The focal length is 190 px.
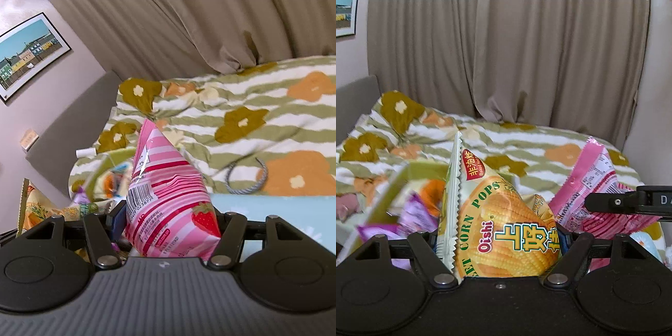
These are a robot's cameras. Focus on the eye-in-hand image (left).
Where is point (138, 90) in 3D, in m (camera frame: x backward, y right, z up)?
(-1.174, -0.194, 0.506)

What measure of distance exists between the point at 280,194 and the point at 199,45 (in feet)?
3.263

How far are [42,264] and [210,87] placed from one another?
112.8 centimetres

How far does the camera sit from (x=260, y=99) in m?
0.772

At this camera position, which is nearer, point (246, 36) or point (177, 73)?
point (246, 36)

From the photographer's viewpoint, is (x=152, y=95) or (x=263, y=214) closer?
(x=263, y=214)

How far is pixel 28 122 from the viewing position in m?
1.069

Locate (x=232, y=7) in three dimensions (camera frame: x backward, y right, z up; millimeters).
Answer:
(-760, 376, 900)

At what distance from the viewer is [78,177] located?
997mm

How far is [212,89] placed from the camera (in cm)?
99.7

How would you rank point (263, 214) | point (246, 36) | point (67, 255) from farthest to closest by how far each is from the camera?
point (246, 36) → point (263, 214) → point (67, 255)

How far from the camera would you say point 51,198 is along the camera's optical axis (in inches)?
47.59

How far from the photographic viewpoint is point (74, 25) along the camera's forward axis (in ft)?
3.960

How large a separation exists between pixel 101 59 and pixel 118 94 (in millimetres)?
588

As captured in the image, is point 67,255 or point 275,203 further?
point 275,203

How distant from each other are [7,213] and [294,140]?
63.74 inches

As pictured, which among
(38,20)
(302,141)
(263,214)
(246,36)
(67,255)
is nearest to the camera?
(67,255)

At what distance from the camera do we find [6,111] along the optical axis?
3.057ft

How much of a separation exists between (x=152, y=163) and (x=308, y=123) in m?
0.701

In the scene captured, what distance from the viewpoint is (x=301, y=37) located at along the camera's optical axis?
751 millimetres

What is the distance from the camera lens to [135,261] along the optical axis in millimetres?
58

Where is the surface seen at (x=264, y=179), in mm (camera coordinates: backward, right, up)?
(-534, 294, -36)

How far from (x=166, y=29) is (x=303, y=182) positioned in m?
1.256
